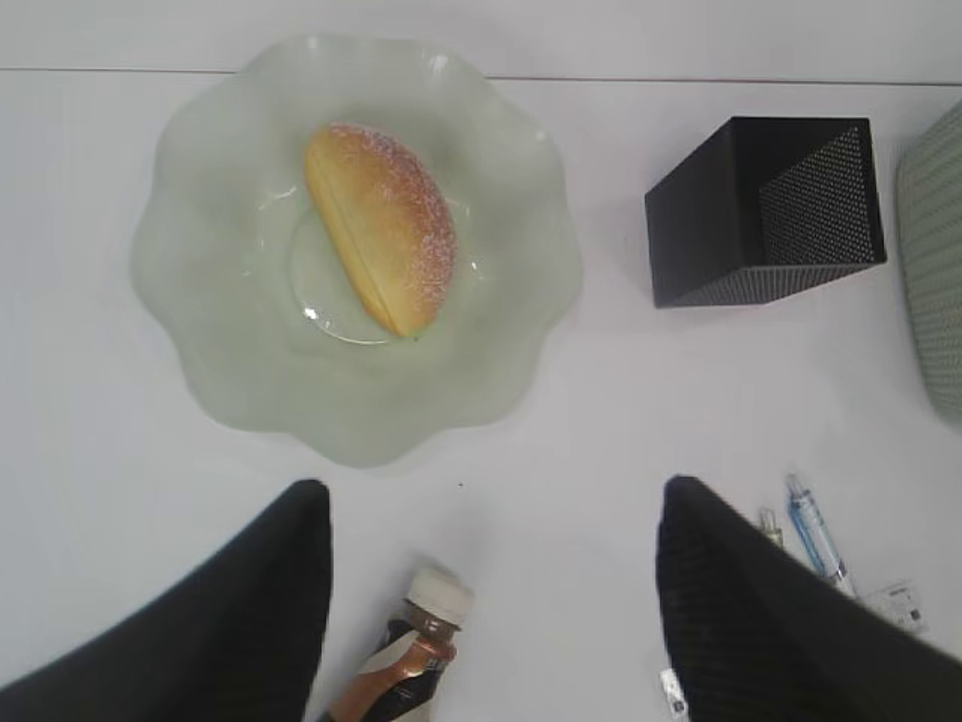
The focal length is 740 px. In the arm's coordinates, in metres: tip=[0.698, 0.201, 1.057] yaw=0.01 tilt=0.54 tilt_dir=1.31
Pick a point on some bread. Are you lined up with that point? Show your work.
Bread: at (382, 206)
Spot straight below the gripper: (400, 472)
Offset right in the picture: about -0.016 m
Offset up in the picture: about 0.130 m
Picture right, in the arm's axes = (cos(yaw), sin(yaw)) = (cos(0.01), sin(0.01)) = (1.000, 0.010)
Picture up, in the arm's axes = (-sin(yaw), cos(yaw)) = (-0.010, 1.000)
Move = offset right * picture right + offset up * picture up = -0.016 * (1.000, 0.010) + 0.130 * (-0.010, 1.000) = (-0.017, 0.130) m
New position = tip + move = (0.698, 0.201) + (-0.017, 0.130) = (0.681, 0.331) m
Length of the move = sqrt((-0.017)^2 + 0.130^2) = 0.131 m
Lined up (within 0.02 m)? 0.131 >= 0.02, so no
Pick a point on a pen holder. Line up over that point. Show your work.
Pen holder: at (767, 214)
Spot straight below the gripper: (400, 472)
Offset right in the picture: about 0.212 m
Offset up in the picture: about 0.154 m
Picture right, in the arm's axes = (cos(yaw), sin(yaw)) = (cos(0.01), sin(0.01)) = (1.000, 0.010)
Picture up, in the arm's axes = (-sin(yaw), cos(yaw)) = (-0.010, 1.000)
Move = offset right * picture right + offset up * picture up = 0.212 * (1.000, 0.010) + 0.154 * (-0.010, 1.000) = (0.210, 0.156) m
New position = tip + move = (0.698, 0.201) + (0.210, 0.156) = (0.908, 0.357) m
Length of the move = sqrt(0.210^2 + 0.156^2) = 0.262 m
Lined up before the move (within 0.02 m)? 0.262 >= 0.02, so no
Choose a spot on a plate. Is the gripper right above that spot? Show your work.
Plate: at (238, 271)
Spot straight below the gripper: (400, 472)
Offset right in the picture: about -0.089 m
Offset up in the picture: about 0.106 m
Picture right, in the arm's axes = (cos(yaw), sin(yaw)) = (cos(0.01), sin(0.01)) = (1.000, 0.010)
Picture up, in the arm's axes = (-sin(yaw), cos(yaw)) = (-0.010, 1.000)
Move = offset right * picture right + offset up * picture up = -0.089 * (1.000, 0.010) + 0.106 * (-0.010, 1.000) = (-0.090, 0.105) m
New position = tip + move = (0.698, 0.201) + (-0.090, 0.105) = (0.608, 0.306) m
Length of the move = sqrt((-0.090)^2 + 0.105^2) = 0.138 m
Lined up (within 0.02 m)? 0.138 >= 0.02, so no
